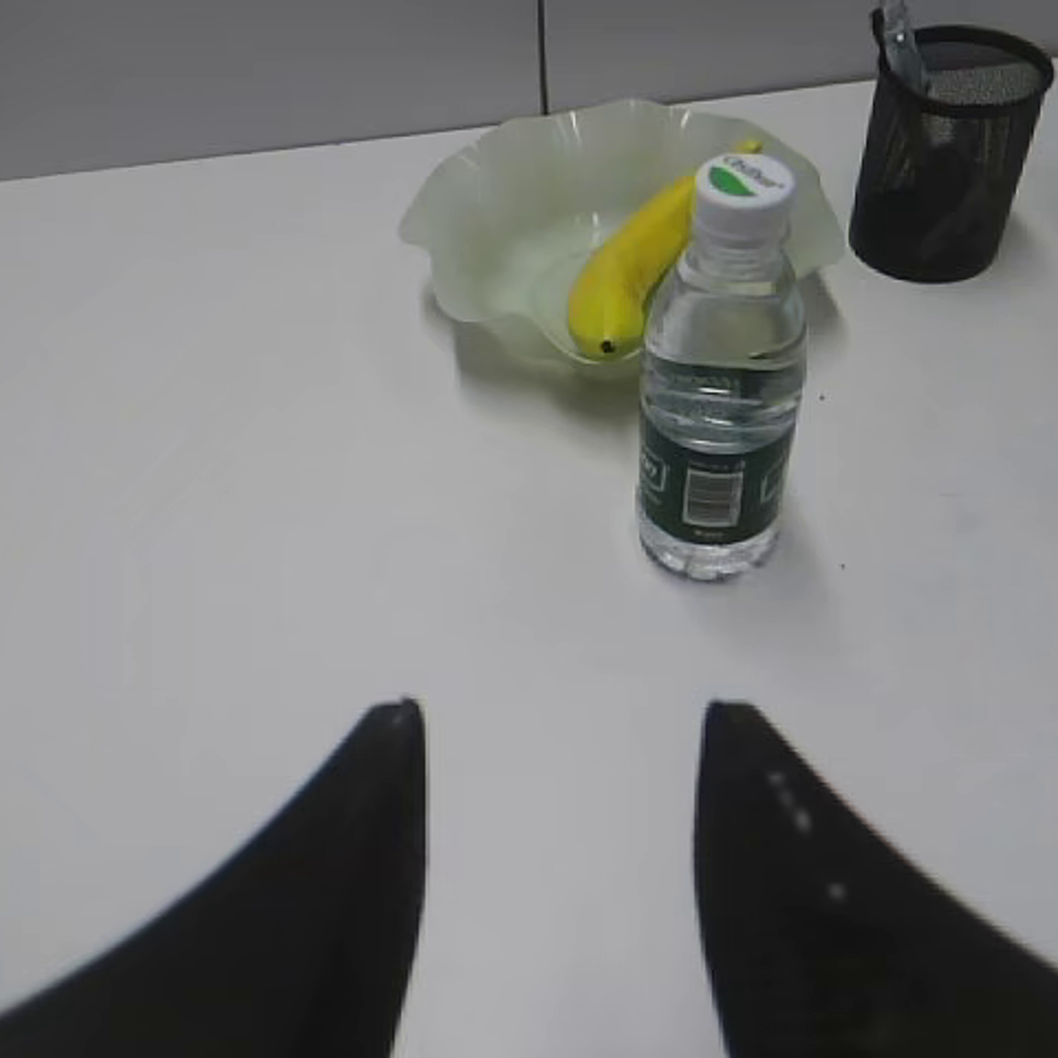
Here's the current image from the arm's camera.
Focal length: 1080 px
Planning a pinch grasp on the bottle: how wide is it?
Around 0.053 m
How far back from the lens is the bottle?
Around 0.349 m
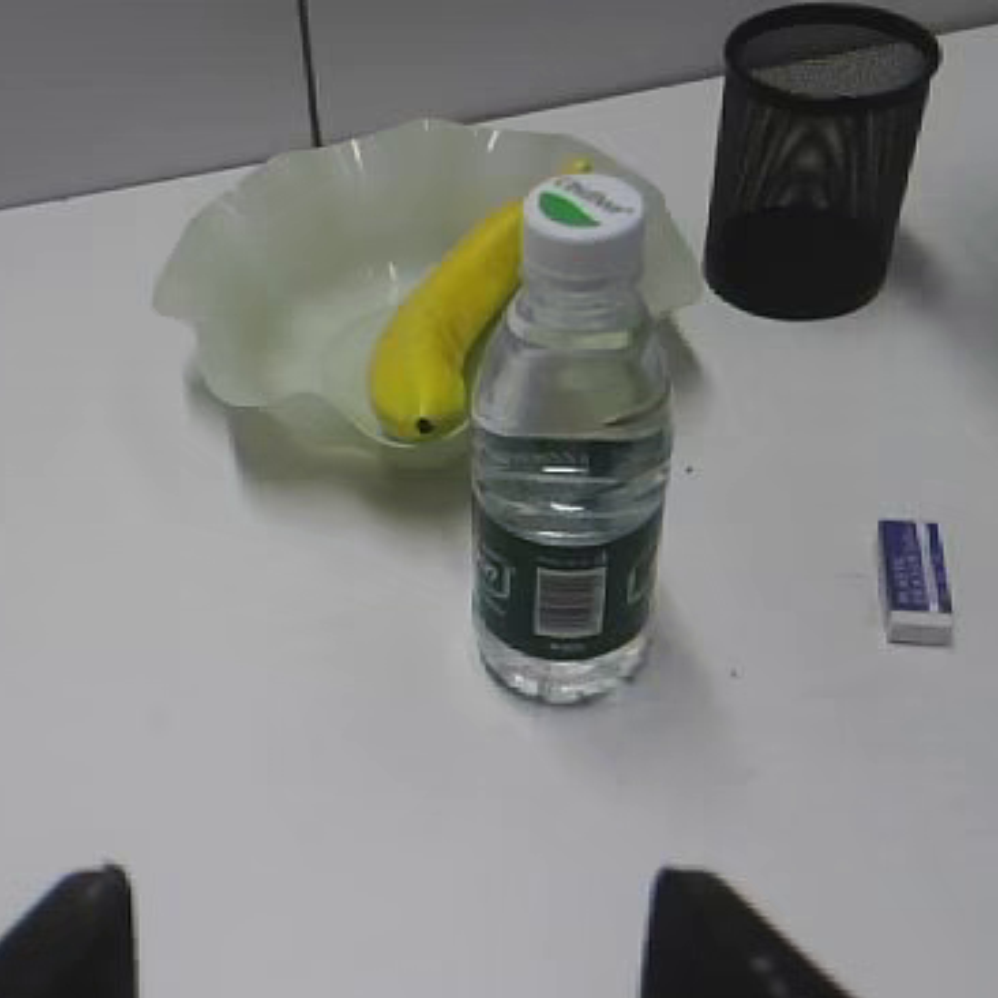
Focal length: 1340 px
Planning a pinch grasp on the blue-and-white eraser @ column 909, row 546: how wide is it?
Around 0.022 m
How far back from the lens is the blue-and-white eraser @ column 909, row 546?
Around 0.467 m
